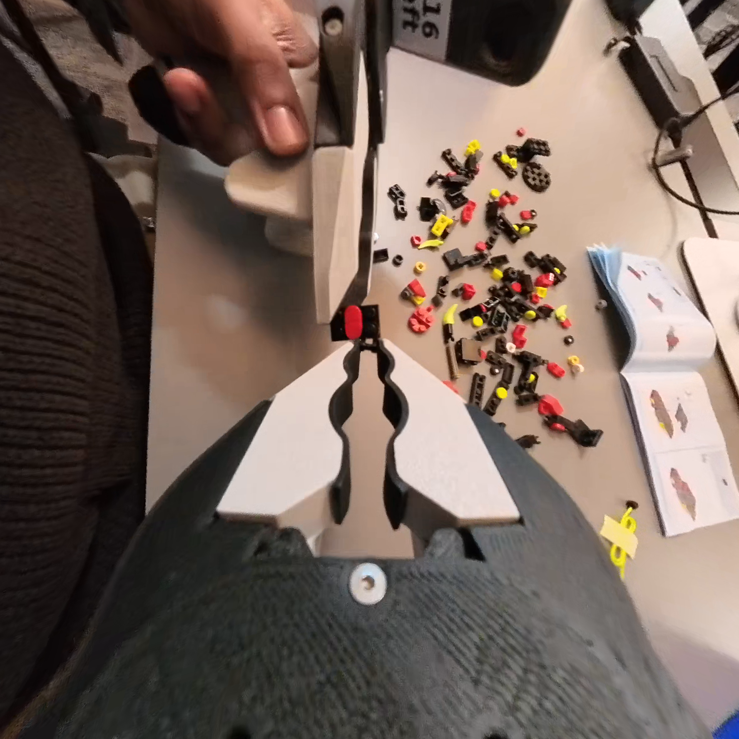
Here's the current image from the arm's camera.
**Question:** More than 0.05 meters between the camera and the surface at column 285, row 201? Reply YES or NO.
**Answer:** YES.

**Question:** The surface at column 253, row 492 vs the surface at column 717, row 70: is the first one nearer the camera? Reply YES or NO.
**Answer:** YES.

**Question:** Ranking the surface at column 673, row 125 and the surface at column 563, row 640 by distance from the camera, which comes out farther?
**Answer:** The surface at column 673, row 125.

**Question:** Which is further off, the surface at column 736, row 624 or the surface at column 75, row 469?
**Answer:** The surface at column 736, row 624.

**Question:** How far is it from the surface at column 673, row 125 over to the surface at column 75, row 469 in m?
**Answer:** ~0.666 meters.

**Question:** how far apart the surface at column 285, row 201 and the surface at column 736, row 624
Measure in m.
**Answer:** ~0.442 meters.

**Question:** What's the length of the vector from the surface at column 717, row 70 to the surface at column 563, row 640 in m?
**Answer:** ~2.613 meters.

